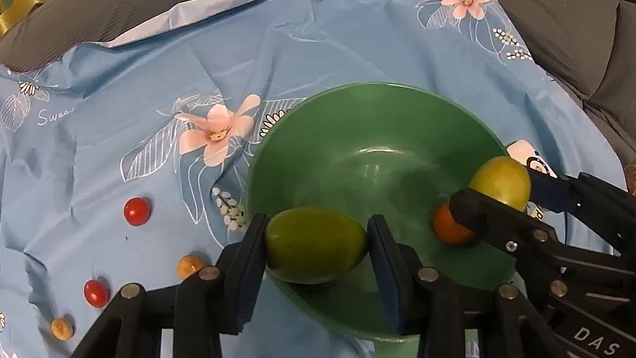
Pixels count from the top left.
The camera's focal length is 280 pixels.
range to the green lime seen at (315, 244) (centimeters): 10
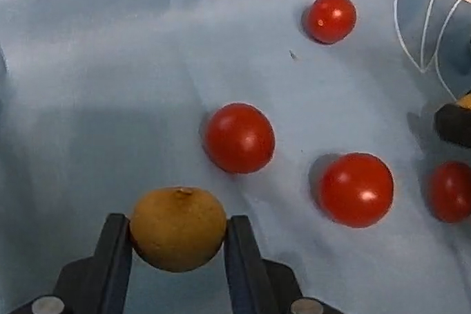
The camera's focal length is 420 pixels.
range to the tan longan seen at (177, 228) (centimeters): 11
